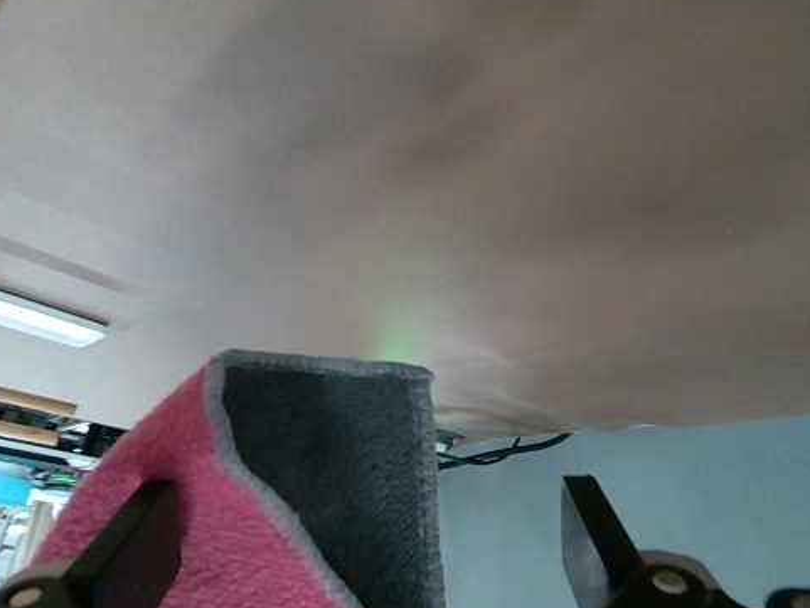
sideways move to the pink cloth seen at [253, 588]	left: 3.1 cm
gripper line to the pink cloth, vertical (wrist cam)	down: 2.6 cm
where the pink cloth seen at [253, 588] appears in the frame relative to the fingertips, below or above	below
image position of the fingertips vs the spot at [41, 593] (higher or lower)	higher
